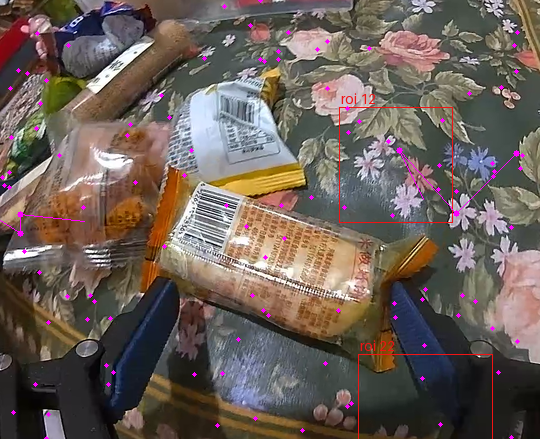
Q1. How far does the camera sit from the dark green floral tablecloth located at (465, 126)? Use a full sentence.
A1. From the lens, the dark green floral tablecloth located at (465, 126) is about 0.133 metres away.

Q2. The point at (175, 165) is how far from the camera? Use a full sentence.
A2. The point at (175, 165) appears at a camera distance of 0.134 metres.

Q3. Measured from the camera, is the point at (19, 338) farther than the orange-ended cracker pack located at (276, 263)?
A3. Yes.

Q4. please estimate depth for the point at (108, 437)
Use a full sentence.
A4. The depth of the point at (108, 437) is 0.048 metres.

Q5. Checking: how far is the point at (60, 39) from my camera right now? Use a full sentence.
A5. The point at (60, 39) is at a depth of 0.169 metres.

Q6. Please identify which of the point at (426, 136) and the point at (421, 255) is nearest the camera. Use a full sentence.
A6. The point at (426, 136) and the point at (421, 255) differ in depth, and the closer of them is the point at (421, 255).

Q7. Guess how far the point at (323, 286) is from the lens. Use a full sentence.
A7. The depth at the point at (323, 286) is 0.099 metres.

